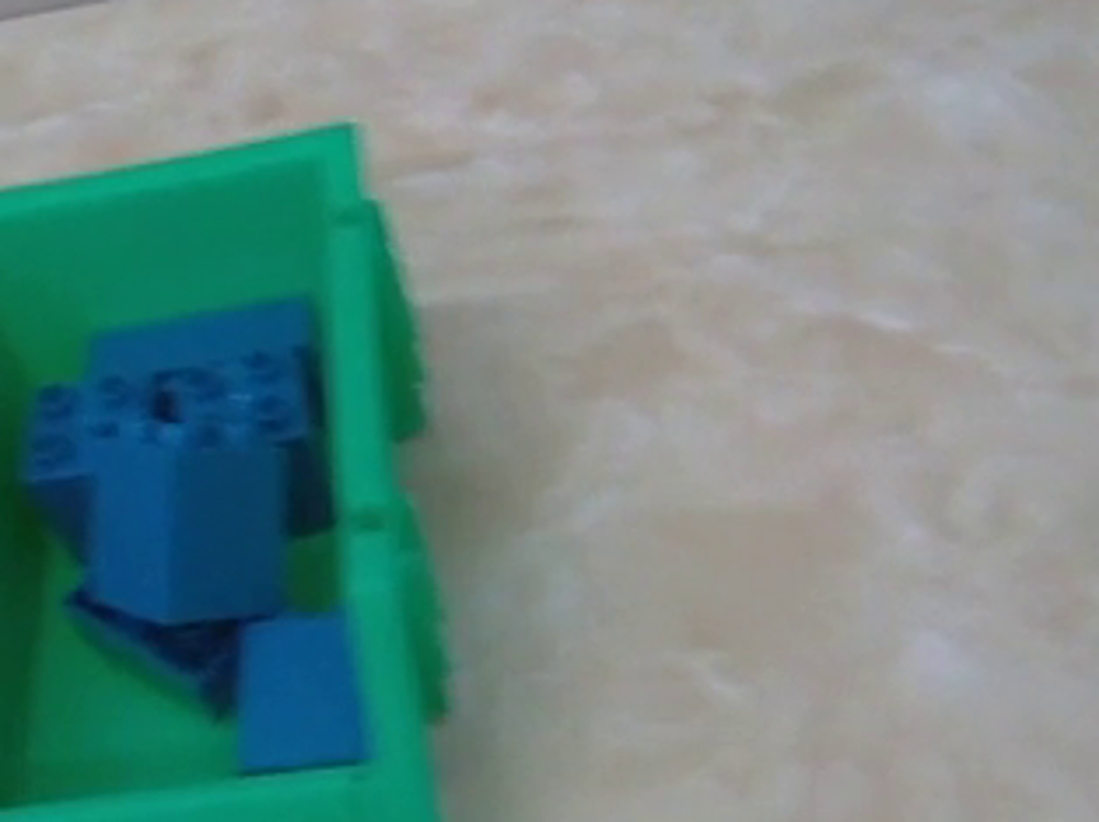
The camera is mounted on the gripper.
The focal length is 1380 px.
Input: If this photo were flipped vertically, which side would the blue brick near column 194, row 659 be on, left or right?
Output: Left.
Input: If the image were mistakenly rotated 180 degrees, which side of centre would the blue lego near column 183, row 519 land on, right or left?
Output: Right.
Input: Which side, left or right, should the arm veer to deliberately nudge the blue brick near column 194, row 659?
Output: Left.
